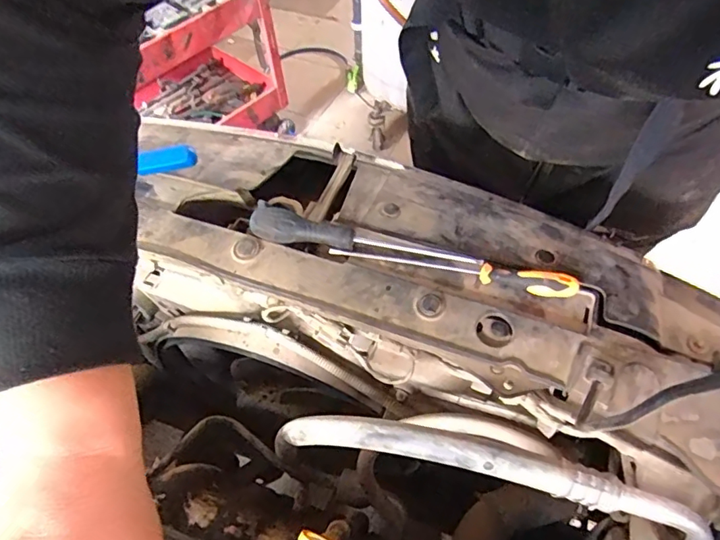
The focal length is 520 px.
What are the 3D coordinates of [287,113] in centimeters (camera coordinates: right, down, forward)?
(-24.6, -53.2, 176.7)

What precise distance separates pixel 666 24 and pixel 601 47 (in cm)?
3.2

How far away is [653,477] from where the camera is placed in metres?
0.458

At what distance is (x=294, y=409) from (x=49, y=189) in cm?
49.1

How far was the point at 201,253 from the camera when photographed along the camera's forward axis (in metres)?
0.521

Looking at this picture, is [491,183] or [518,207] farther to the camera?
[491,183]

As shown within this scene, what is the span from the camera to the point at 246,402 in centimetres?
71.6

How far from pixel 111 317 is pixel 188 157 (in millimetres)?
332

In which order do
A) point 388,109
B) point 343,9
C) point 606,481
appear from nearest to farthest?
point 606,481, point 388,109, point 343,9

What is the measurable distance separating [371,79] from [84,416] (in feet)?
5.382

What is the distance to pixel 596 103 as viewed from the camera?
0.391 meters

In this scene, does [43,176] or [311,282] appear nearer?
[43,176]

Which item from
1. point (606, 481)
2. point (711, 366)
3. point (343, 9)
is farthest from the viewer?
point (343, 9)

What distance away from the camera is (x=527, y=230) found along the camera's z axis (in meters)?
0.521

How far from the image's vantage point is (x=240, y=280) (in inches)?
19.74

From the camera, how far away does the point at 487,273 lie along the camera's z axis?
0.479 m

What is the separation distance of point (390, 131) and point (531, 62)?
1.387 meters

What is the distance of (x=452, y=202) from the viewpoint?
547 millimetres

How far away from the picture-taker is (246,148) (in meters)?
0.612

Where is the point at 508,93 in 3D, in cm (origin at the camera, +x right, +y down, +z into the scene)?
(11.8, -14.0, 41.4)

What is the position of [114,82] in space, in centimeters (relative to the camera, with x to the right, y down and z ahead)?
(-13.5, -10.3, 28.5)

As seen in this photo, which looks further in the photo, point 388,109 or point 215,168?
point 388,109

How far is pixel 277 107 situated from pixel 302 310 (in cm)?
128.8
